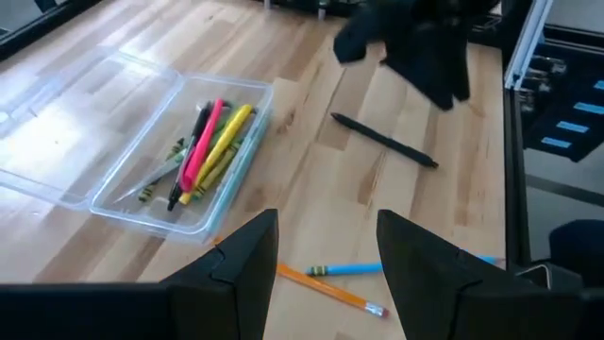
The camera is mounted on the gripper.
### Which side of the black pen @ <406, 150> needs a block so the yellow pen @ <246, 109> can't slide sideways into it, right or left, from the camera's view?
Left

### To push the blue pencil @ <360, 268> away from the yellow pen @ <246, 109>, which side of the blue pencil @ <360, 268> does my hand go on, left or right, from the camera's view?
Left

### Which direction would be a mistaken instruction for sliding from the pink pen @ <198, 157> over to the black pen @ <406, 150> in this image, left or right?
Left

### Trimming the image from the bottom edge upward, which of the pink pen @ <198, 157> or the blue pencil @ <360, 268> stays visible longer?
The pink pen

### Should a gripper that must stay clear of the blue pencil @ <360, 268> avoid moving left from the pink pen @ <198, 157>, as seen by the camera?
No

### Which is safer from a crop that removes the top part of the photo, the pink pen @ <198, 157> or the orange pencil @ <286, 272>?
The orange pencil

